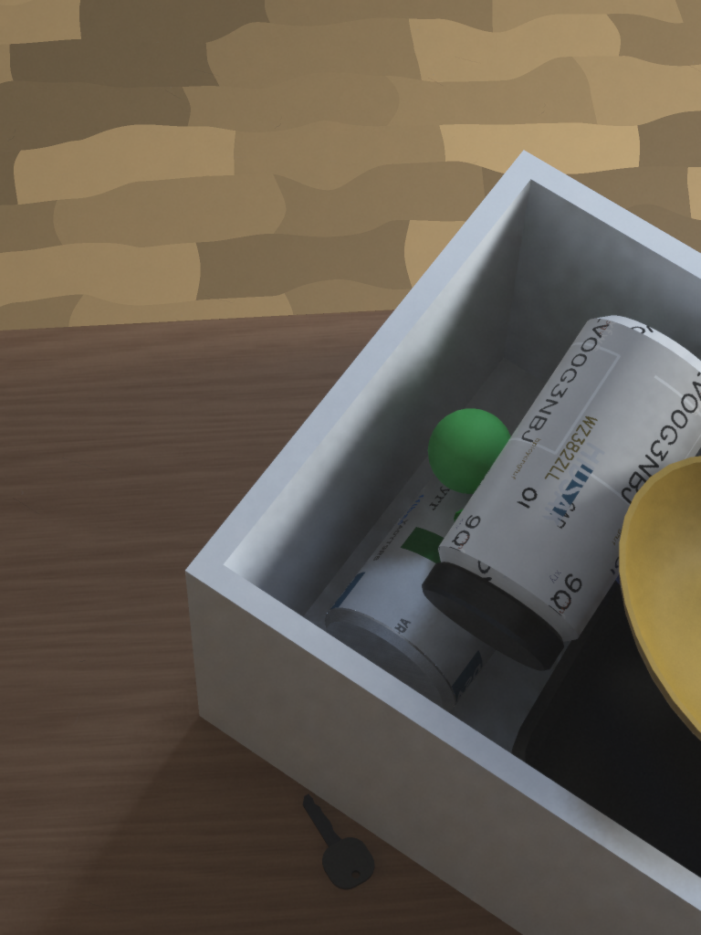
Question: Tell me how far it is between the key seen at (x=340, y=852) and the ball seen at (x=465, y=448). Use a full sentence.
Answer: The 3D distance between the key seen at (x=340, y=852) and the ball seen at (x=465, y=448) comes to 199 millimeters.

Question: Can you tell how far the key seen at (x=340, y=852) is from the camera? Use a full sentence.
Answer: The estimated depth of the key seen at (x=340, y=852) from the camera is 1157 millimeters.

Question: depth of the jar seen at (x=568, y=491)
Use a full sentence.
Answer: In camera coordinates, the jar seen at (x=568, y=491) has a depth of 1061 millimeters.

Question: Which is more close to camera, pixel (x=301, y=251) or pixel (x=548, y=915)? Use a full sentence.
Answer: Of pixel (x=301, y=251) and pixel (x=548, y=915), the one in front from the camera's view is pixel (x=548, y=915).

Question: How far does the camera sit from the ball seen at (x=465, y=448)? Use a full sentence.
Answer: The z-distance from the camera to the ball seen at (x=465, y=448) is 1131 millimeters.

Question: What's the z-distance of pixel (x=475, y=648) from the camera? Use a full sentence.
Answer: The distance between the lens and pixel (x=475, y=648) is 1145 millimeters.

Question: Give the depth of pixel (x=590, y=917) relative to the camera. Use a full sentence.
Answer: Pixel (x=590, y=917) appears at a camera distance of 1065 millimeters.

